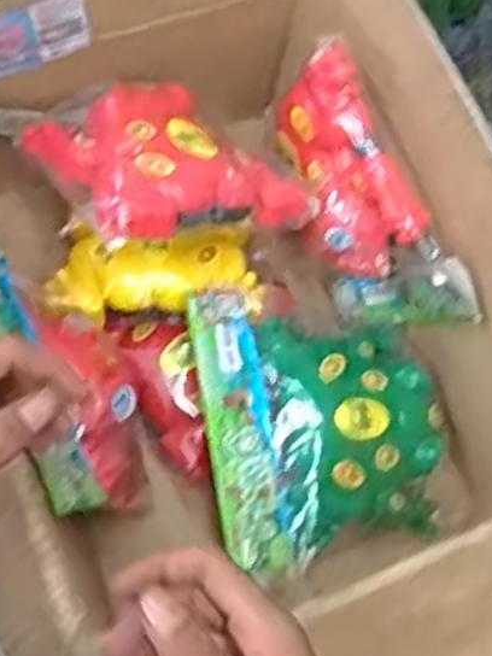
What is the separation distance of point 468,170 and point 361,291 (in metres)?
0.19

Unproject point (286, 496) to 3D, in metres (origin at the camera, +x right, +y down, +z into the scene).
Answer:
(0.026, 0.110, 0.637)

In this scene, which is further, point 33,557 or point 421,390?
point 421,390

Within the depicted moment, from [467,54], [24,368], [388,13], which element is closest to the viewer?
[24,368]

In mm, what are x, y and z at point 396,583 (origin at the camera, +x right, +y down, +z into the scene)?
(75, 128, 494)

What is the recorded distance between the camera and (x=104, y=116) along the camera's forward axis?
26.23 inches

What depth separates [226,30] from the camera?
70.8 centimetres

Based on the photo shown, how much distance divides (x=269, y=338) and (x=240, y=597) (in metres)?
0.30

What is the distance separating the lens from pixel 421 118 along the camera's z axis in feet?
2.06

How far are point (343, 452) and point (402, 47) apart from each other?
26.9cm

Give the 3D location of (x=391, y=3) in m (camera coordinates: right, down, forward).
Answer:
(0.093, -0.210, 0.621)

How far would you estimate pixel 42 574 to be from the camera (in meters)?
0.47

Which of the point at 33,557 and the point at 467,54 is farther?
the point at 467,54

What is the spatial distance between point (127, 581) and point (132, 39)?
428mm

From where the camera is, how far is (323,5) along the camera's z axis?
27.26 inches

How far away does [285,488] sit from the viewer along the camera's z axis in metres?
0.64

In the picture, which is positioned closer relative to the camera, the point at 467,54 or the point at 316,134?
the point at 316,134

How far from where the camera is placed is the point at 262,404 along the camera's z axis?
0.65m

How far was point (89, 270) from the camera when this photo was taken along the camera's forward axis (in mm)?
699

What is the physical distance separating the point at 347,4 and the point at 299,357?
244 mm

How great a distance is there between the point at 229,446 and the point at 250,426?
20 millimetres

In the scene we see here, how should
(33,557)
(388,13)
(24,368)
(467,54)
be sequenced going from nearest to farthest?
(24,368)
(33,557)
(388,13)
(467,54)

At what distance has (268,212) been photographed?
66.0cm
